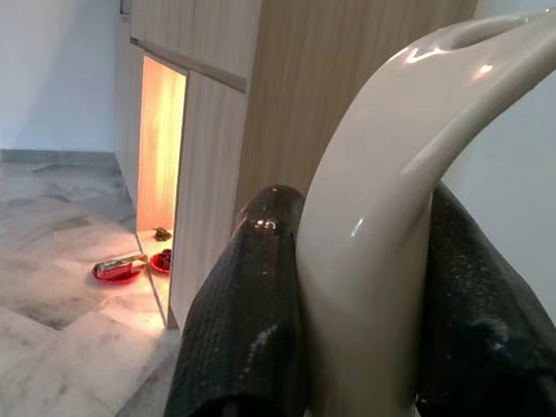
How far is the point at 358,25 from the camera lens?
680mm

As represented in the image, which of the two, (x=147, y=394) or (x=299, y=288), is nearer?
(x=299, y=288)

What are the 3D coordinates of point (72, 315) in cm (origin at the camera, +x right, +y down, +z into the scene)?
(-58.6, 30.5, 121.4)

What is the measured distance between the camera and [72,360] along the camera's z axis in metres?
1.061

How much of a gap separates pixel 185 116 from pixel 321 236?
0.979 meters

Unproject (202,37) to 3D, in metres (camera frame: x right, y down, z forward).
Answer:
(-0.159, -0.361, 0.884)

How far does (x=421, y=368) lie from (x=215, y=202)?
791mm

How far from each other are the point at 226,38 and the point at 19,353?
91.2 centimetres

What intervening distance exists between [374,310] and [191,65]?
100.2 cm

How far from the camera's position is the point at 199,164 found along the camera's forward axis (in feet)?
2.981

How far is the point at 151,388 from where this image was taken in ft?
3.335

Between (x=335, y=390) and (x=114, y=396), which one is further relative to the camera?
(x=114, y=396)

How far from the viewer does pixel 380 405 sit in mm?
64

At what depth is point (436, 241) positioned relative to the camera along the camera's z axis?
6.2 cm

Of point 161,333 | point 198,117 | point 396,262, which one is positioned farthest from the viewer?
point 161,333

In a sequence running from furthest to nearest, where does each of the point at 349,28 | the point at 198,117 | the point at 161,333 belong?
the point at 161,333 → the point at 198,117 → the point at 349,28

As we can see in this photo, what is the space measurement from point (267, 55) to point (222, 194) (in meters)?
0.276

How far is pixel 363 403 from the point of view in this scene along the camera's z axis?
6.3 cm

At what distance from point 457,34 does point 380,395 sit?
5.9 centimetres

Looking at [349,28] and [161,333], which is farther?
[161,333]

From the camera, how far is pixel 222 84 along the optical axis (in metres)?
0.789

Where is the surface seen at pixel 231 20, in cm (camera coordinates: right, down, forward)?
(-8.3, -33.9, 75.0)

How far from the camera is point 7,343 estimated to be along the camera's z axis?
3.556 feet
